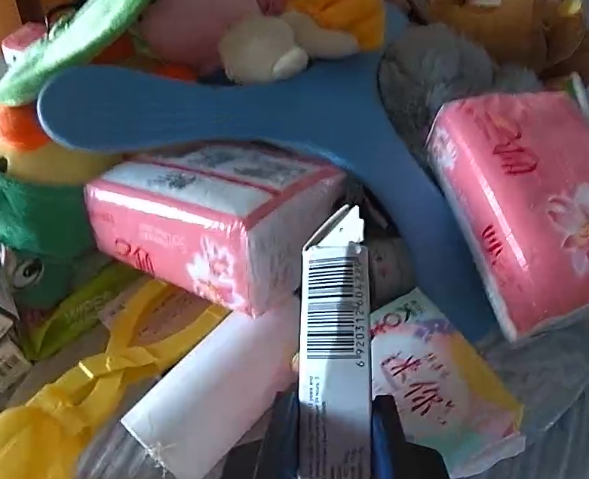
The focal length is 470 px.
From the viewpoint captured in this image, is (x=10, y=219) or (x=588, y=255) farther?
(x=10, y=219)

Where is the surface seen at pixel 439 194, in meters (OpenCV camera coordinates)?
(0.073, -0.024, 0.228)

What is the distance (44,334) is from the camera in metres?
0.24

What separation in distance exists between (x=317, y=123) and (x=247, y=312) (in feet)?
0.32

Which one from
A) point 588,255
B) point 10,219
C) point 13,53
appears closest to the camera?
point 588,255

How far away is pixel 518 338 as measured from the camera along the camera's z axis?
0.619ft

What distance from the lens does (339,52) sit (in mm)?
236

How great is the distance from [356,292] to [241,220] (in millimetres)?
70

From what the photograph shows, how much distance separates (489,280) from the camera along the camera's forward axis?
0.666ft

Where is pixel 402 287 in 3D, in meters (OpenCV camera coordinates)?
(0.057, 0.025, 0.240)

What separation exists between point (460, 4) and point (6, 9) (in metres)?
0.84

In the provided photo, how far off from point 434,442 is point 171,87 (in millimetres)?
198

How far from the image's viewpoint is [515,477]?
191 millimetres

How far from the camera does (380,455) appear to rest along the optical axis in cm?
9.3

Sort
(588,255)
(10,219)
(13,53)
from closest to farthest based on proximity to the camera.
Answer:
1. (588,255)
2. (10,219)
3. (13,53)

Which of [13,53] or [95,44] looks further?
[13,53]

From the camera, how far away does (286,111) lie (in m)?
0.22

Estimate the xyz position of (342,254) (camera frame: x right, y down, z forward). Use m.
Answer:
(0.014, 0.004, 0.132)

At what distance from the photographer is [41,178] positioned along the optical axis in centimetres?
22.4

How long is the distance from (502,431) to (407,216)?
0.11 m

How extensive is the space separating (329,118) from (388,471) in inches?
7.04

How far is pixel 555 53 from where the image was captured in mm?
274

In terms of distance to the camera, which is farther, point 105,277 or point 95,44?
point 105,277
